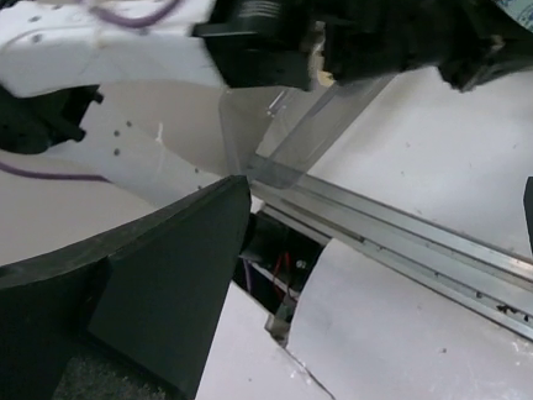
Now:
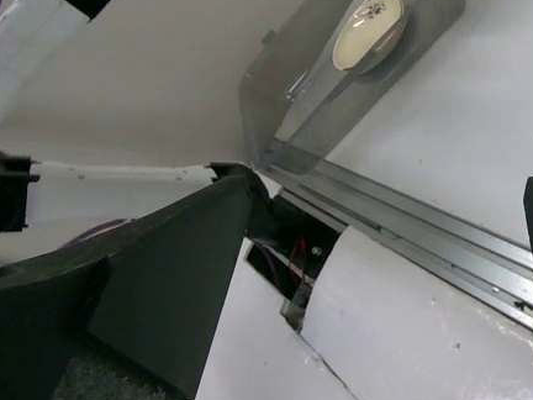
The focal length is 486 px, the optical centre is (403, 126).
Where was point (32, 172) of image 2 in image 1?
moved
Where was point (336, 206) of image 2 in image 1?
[319, 220]
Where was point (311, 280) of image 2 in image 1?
[296, 294]
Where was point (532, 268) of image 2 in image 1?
[516, 272]
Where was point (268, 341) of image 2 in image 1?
[253, 357]
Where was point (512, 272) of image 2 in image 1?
[495, 277]
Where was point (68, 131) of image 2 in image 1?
hidden
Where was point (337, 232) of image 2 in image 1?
[321, 245]
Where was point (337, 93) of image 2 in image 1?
[319, 107]
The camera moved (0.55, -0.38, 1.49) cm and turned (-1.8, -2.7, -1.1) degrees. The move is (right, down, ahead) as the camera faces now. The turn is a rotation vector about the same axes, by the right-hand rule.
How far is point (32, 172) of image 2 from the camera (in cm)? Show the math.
Match in image 1: it moved, so can't triangulate
Depth ≈ 49.0 cm
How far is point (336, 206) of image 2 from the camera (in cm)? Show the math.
Match in image 1: (319, 220)
Lens distortion: small
Corrected for the turn = (319, 220) rotated by (1.8, 2.7, 1.1) degrees = (341, 202)
Shift in x = 341 - 336 = 5 px, too small to triangulate
Depth ≈ 68.4 cm
